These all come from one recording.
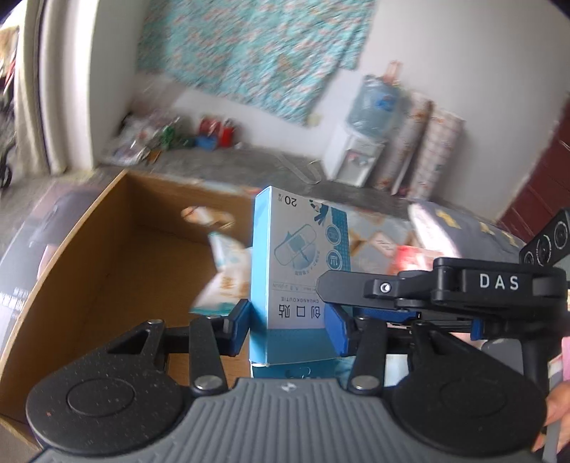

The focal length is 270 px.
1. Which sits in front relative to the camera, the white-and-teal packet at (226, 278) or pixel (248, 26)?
white-and-teal packet at (226, 278)
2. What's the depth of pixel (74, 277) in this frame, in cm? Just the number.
23.9
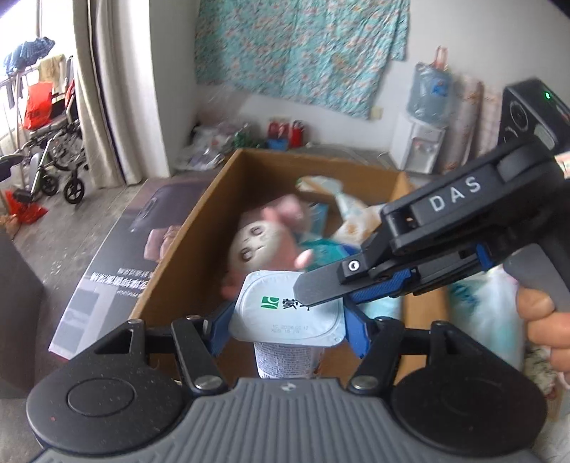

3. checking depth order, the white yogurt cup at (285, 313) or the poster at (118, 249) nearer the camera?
white yogurt cup
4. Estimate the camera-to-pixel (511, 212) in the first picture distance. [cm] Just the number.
225.5
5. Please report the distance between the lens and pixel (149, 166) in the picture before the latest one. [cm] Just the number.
133.9
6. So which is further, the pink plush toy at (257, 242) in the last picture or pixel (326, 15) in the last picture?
pixel (326, 15) in the last picture
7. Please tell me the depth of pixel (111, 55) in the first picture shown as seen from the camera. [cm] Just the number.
93.1
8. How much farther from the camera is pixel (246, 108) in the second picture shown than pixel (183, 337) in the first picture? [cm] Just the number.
163.4
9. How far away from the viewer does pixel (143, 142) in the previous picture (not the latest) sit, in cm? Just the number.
136.6
